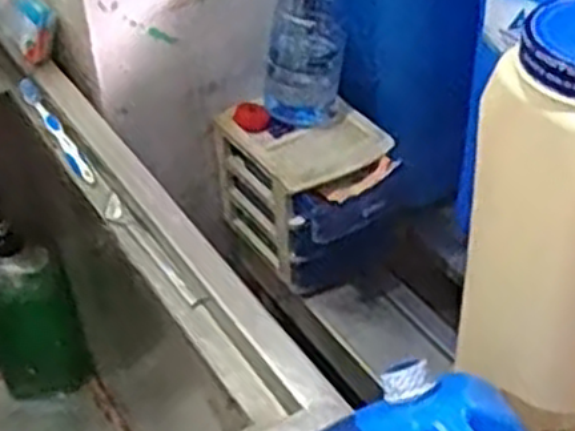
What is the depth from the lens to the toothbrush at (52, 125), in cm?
96.1
